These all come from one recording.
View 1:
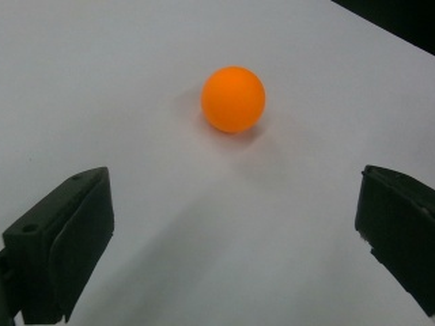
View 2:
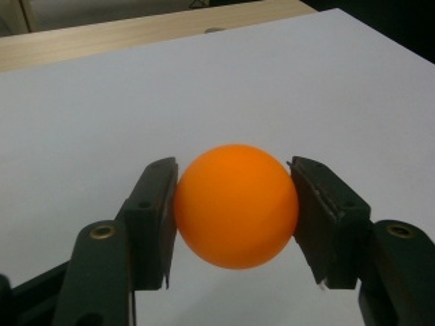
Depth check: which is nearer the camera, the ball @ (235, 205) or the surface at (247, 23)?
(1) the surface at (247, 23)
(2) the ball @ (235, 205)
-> 2
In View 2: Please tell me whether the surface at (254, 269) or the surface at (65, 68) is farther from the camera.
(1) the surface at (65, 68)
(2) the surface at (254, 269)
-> 1
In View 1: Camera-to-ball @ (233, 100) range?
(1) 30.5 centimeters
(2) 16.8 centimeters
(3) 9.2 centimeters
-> 2
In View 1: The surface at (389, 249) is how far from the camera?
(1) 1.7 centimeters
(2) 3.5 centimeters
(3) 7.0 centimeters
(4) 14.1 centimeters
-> 3
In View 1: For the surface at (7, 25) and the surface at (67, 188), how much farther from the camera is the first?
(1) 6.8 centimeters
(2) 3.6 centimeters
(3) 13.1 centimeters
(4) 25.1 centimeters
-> 3
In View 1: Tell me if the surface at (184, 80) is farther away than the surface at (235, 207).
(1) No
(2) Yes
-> 2
